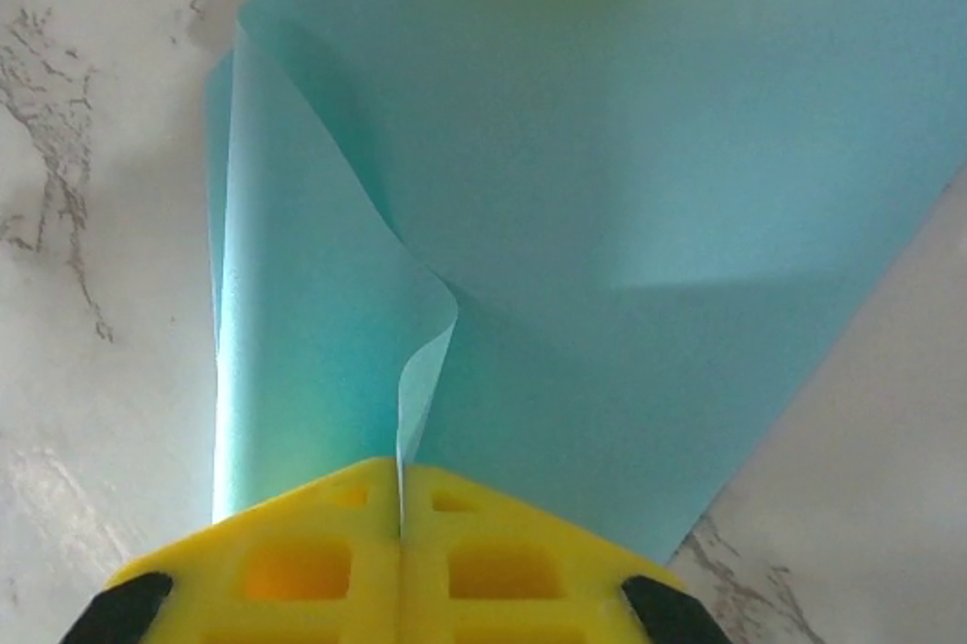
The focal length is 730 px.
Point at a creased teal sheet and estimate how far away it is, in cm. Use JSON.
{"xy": [648, 150], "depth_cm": 10.4}
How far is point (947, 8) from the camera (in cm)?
10.1
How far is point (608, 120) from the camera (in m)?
0.106
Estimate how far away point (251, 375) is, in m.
0.103
